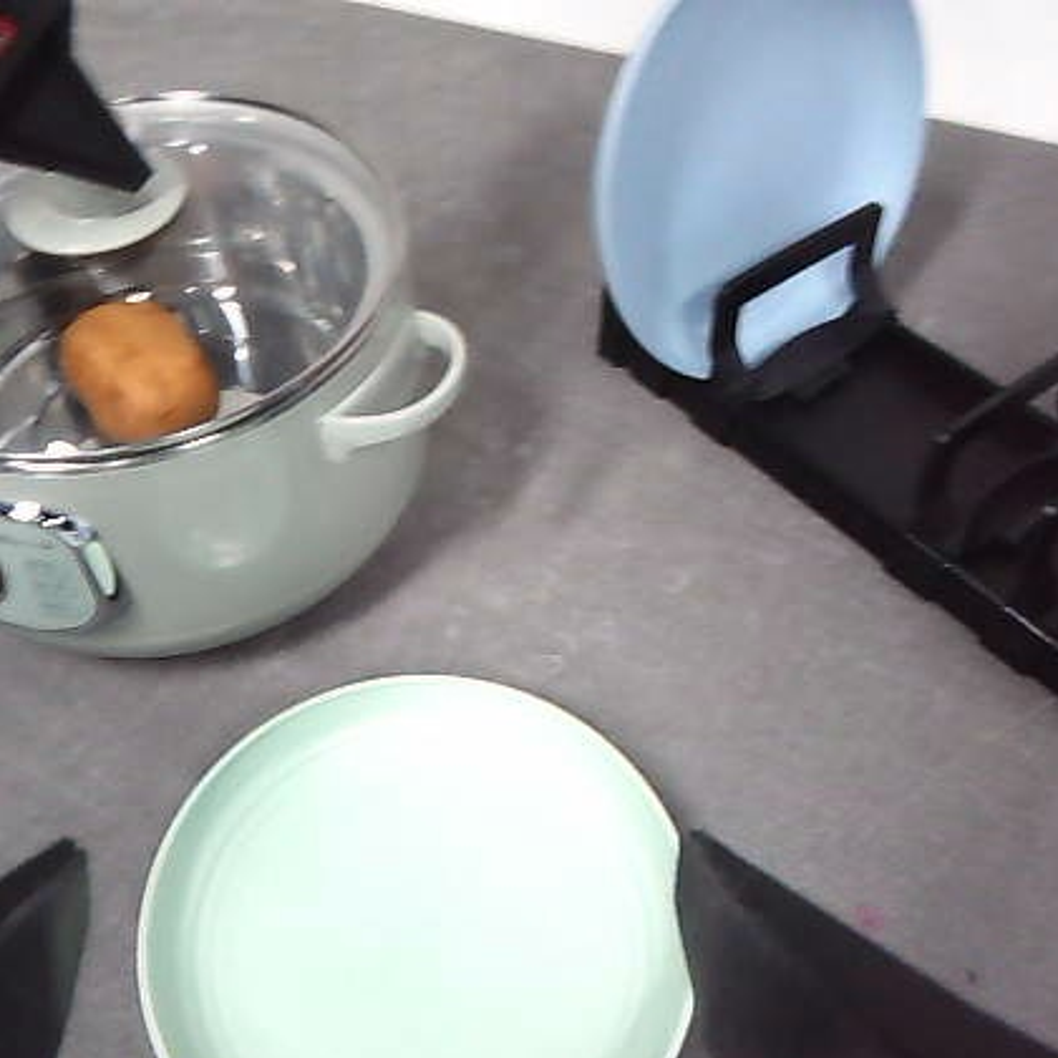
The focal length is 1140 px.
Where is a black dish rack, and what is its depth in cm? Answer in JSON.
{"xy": [991, 497], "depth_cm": 49.7}
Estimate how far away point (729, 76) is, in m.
0.524
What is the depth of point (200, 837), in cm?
44.1
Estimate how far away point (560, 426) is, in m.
0.587
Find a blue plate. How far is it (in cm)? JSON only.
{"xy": [759, 114], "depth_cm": 54.3}
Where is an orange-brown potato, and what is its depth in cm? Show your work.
Position in the image: (139, 371)
Edge pixels: (81, 402), (195, 338)
Size in pixels = sqrt((195 - 81)**2 + (402 - 338)**2) = 131 px
True size ~ 6.0 cm
Depth = focal length * true size / size in pixels = 1140 * 6.0 / 131 = 52.2 cm
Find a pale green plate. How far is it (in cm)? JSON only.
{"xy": [414, 976], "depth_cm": 41.1}
